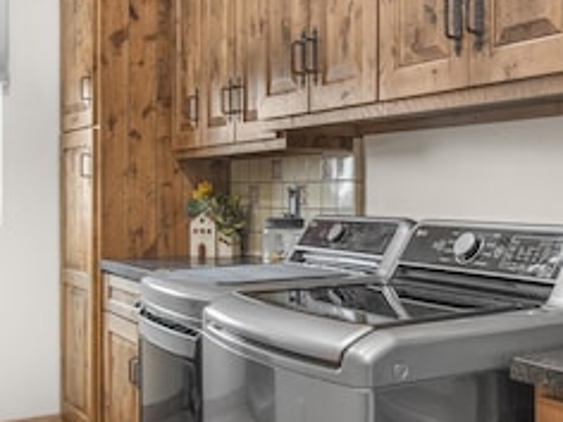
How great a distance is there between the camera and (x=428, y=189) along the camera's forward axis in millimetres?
2548

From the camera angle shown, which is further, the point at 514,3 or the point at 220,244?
the point at 220,244

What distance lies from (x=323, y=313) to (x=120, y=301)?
1.87 metres

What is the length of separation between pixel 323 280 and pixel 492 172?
56 centimetres

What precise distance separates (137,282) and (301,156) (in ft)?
2.60

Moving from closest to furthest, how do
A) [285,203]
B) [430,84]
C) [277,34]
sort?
[430,84]
[277,34]
[285,203]

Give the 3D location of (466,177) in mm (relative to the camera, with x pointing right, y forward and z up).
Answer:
(548, 2385, 99)

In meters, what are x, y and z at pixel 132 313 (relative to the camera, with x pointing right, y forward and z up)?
(-0.55, 3.23, -0.39)

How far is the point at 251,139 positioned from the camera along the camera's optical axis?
3.05m

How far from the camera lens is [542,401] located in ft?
4.43

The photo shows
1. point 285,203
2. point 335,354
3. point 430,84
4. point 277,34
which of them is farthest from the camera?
point 285,203

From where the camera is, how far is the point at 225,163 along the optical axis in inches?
156

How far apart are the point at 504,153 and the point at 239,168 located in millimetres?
1812

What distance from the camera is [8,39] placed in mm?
4032

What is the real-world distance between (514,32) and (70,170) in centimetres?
277

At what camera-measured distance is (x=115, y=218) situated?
368 centimetres

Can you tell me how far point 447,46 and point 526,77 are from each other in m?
0.27

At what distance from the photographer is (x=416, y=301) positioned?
1.90 m

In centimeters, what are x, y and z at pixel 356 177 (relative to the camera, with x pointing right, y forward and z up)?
(27, 290, 12)

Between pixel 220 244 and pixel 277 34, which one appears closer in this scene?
pixel 277 34

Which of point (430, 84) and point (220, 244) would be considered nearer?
point (430, 84)

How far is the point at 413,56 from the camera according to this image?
196 centimetres

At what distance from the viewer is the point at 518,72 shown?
165cm
